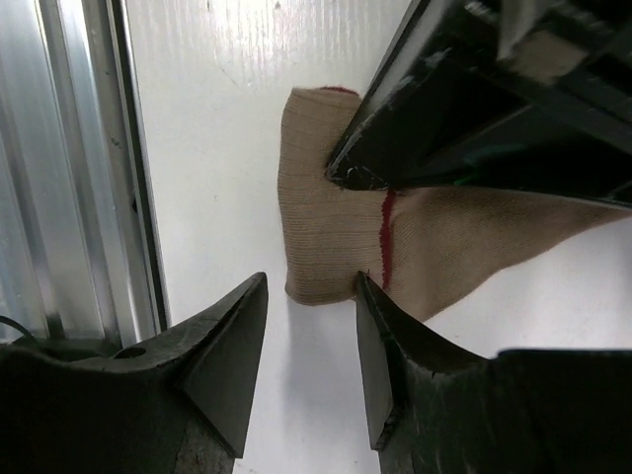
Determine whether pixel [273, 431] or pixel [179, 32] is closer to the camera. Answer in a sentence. When pixel [273, 431] and pixel [179, 32] are compared by distance to the camera, the closer is pixel [179, 32].
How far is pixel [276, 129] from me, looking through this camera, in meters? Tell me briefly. Looking through the camera, pixel [276, 129] is about 0.163 metres away.
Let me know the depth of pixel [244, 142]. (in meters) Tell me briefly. Looking through the camera, pixel [244, 142] is about 0.166 metres away.
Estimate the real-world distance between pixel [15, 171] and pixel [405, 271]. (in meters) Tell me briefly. The 3D distance between pixel [15, 171] and pixel [405, 271] comes to 0.180 metres.
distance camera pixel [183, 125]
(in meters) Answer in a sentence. As far as I can tell, pixel [183, 125] is 0.165 metres from the camera.
